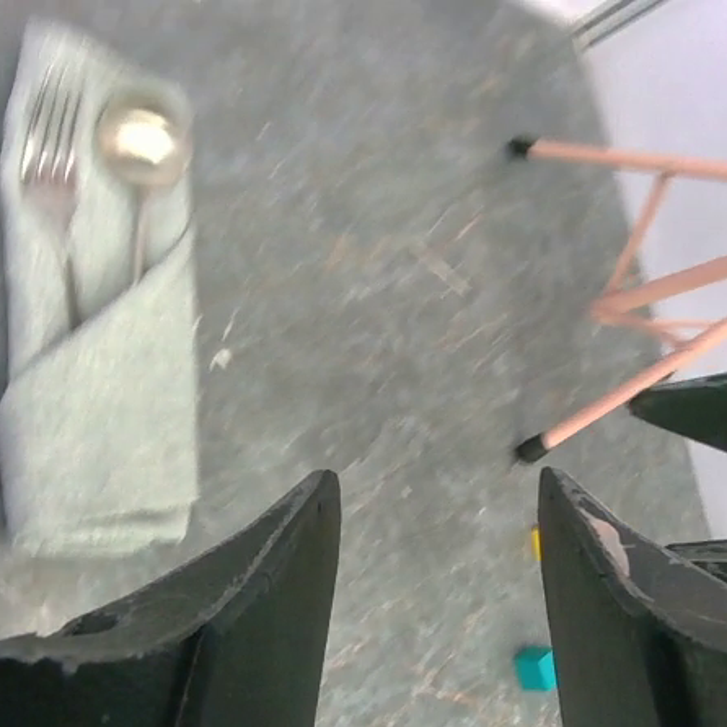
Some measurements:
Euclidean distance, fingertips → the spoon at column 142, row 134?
~12.6 in

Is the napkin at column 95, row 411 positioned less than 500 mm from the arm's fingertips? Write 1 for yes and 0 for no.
1

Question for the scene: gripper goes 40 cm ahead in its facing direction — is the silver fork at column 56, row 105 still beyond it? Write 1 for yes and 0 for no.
0

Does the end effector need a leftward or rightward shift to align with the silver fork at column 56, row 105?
left

